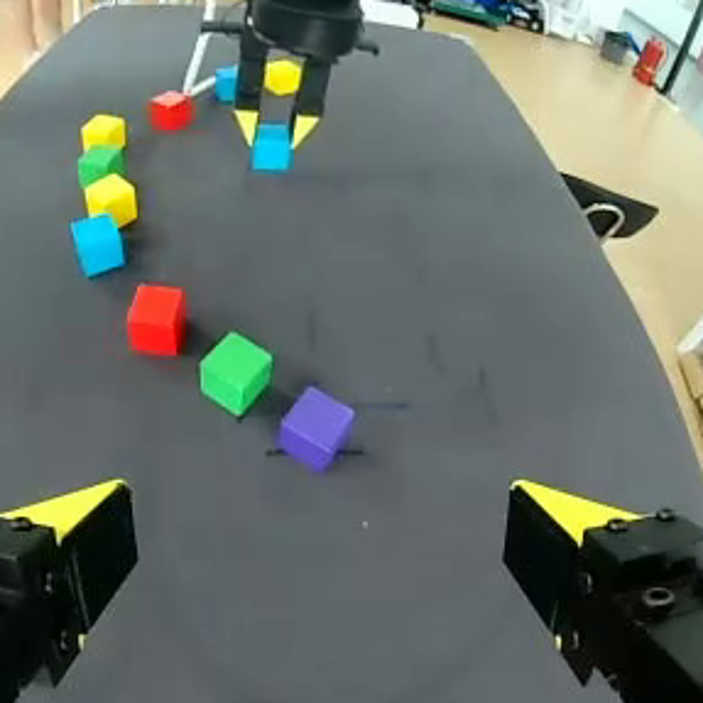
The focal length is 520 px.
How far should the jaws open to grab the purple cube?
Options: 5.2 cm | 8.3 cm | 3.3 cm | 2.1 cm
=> 3.3 cm
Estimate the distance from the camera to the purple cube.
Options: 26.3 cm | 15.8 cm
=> 26.3 cm
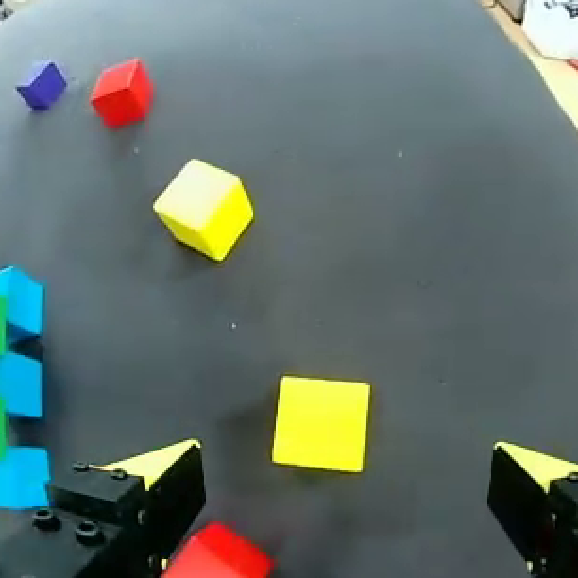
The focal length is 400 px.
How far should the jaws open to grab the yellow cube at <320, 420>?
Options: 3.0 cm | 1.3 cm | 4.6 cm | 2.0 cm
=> 3.0 cm
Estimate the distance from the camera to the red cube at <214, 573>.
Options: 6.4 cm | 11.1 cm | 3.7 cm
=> 11.1 cm
